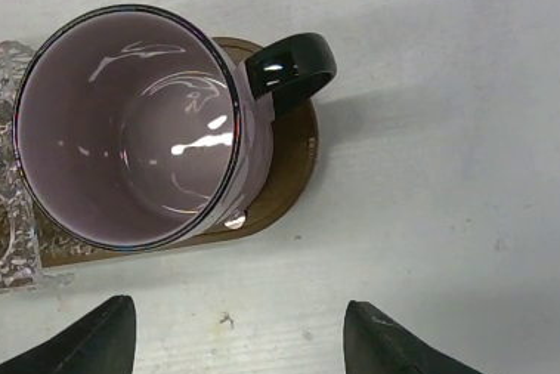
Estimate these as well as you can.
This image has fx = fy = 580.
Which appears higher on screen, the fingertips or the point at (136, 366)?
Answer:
the fingertips
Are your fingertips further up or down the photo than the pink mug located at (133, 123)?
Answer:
down
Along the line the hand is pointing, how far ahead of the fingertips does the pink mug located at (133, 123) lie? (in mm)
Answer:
144 mm
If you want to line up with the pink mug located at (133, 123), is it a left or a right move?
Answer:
left
